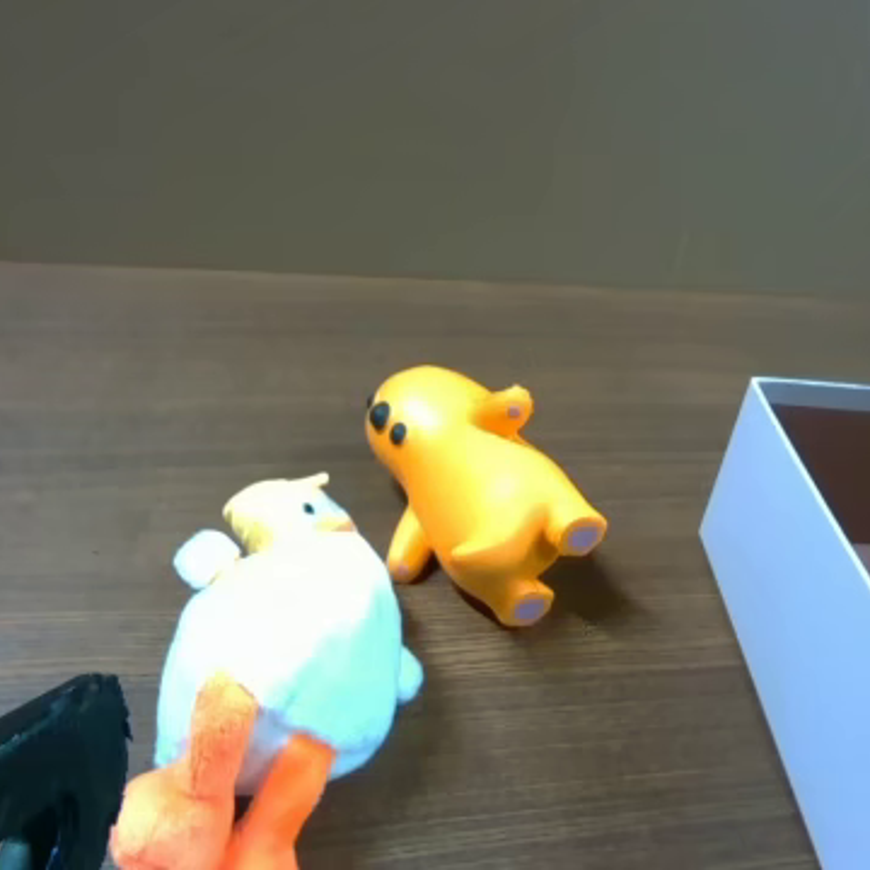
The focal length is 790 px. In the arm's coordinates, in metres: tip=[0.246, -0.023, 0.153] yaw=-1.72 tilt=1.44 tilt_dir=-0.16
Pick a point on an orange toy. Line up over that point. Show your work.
Orange toy: at (496, 515)
Going straight down, the gripper lands: below the picture
Offset right in the picture ≈ 0.009 m
Offset up in the picture ≈ 0.176 m
Picture right, in the arm's axes = (cos(yaw), sin(yaw)) = (cos(-1.72), sin(-1.72)) = (-0.149, -0.989)
Picture up, in the arm's axes = (-sin(yaw), cos(yaw)) = (0.989, -0.149)
Move = offset right × picture right + offset up × picture up = 0.009 × (-0.149, -0.989) + 0.176 × (0.989, -0.149) = (0.173, -0.035) m
New position = tip + move = (0.246, -0.023) + (0.173, -0.035) = (0.419, -0.058) m
Length of the move = √(0.173² + (-0.035)²) = 0.177 m
Lined up before the move (within 0.02 m)? 0.177 ≥ 0.02, so no
